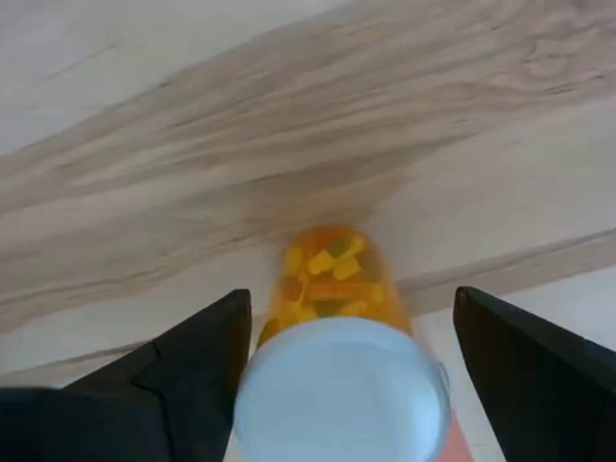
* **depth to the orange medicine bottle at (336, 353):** 74 mm
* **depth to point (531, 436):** 74 mm
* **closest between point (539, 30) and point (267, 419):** point (267, 419)
